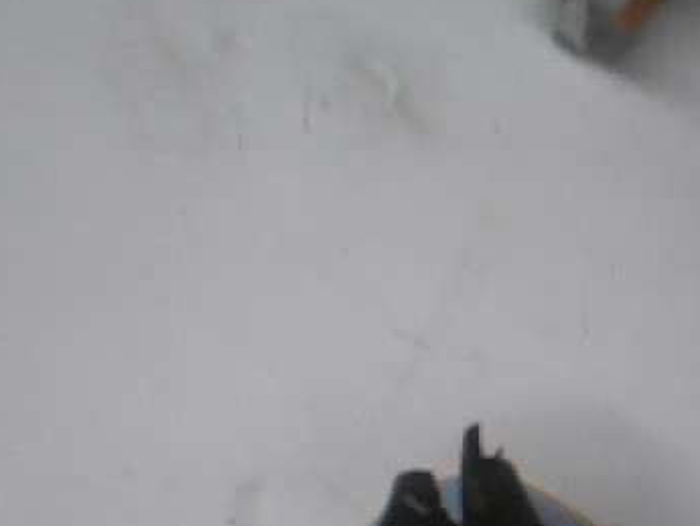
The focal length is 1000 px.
Prompt: distance from camera to the point at x=258, y=200 in millimetres? Reply in plain English.
Response: The point at x=258, y=200 sits about 249 mm away.

Prompt: the depth at the point at x=668, y=338 in millimetres? Reply in plain English.
Response: The depth is 222 mm.

Prompt: Work out how far the point at x=155, y=478 is from the camera's viewpoint. I need it in millimetres. Reply in plain English.
Response: It's 234 mm away.

Prompt: What's the range from the camera to the point at x=25, y=464 in millimetres? Reply in plain English.
Response: Around 240 mm.

